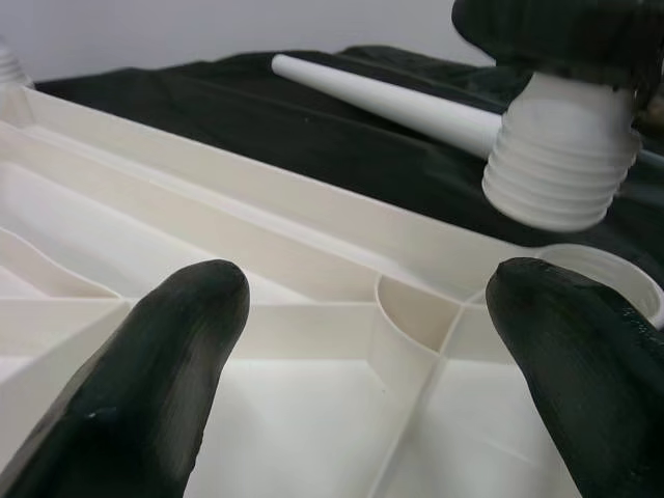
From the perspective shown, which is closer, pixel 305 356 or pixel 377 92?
pixel 305 356

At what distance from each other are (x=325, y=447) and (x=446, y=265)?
9.2 cm

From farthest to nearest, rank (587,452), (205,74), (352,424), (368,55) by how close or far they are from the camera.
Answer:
1. (368,55)
2. (205,74)
3. (352,424)
4. (587,452)

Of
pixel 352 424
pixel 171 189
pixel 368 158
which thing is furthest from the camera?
pixel 368 158

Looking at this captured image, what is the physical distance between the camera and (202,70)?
46.5 cm

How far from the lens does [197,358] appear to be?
0.07 m

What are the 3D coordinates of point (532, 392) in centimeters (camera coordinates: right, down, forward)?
(3.9, 2.9, 8.4)

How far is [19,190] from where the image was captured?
11.17 inches

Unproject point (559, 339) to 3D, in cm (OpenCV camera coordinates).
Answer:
(4.0, 1.7, 7.5)

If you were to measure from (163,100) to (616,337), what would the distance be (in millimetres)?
420

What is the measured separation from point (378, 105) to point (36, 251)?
29.9 cm

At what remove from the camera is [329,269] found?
202 mm

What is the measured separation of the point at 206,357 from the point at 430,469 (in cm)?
9.2

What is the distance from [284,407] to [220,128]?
0.27 m

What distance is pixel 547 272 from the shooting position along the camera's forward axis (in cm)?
8.5

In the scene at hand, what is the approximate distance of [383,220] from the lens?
0.658ft

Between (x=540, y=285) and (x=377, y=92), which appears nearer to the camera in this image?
(x=540, y=285)

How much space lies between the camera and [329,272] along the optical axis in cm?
20.2

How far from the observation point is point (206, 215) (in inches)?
9.24

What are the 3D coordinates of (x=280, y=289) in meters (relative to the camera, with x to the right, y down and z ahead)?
(-0.028, 0.021, 0.211)

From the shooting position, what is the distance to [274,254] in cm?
21.7

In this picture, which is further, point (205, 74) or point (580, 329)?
point (205, 74)
